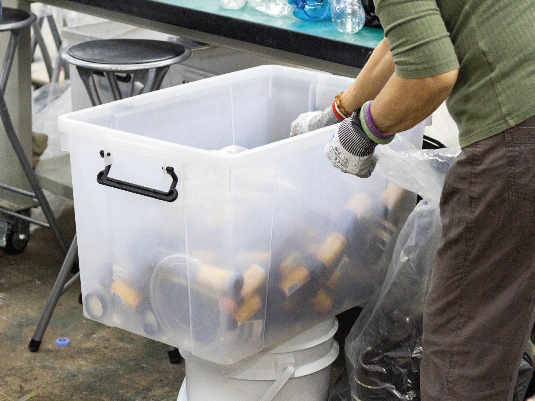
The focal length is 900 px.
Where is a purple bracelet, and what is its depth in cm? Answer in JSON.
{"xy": [371, 124], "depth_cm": 151.5}
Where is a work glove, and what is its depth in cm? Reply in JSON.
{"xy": [351, 148], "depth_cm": 155.7}
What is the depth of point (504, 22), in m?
1.41
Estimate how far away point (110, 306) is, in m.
1.78
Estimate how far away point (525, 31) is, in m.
1.41
